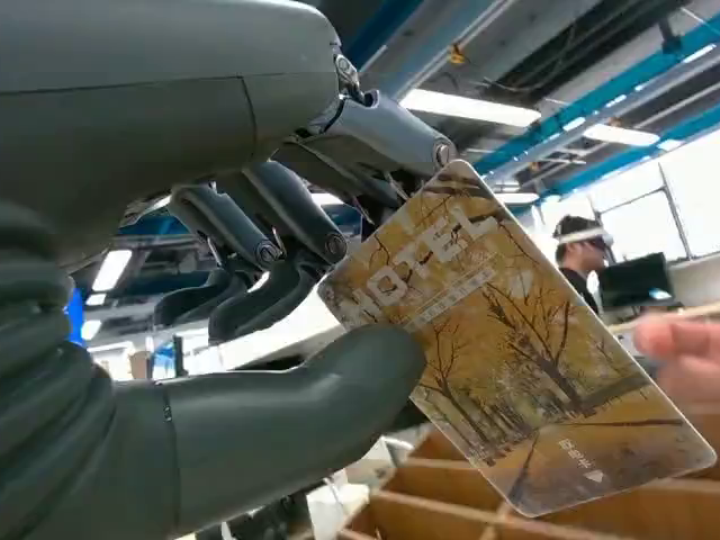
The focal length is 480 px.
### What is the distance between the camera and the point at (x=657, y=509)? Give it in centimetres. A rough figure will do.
14 centimetres

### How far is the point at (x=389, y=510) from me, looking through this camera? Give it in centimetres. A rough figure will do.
23 centimetres

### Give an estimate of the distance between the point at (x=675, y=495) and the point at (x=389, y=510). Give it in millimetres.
131 millimetres

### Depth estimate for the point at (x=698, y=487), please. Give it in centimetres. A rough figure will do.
13 centimetres

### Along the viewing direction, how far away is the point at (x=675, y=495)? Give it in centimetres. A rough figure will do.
14 centimetres

